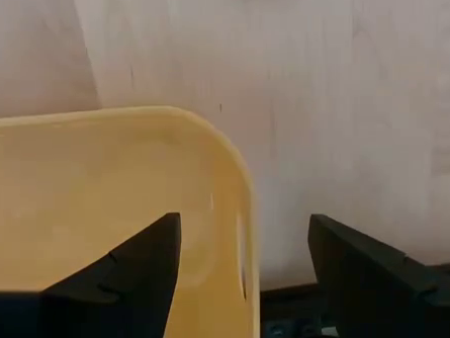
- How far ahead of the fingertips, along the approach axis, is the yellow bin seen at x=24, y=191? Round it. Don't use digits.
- Eight centimetres
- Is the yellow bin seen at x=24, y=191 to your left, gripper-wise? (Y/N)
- Y
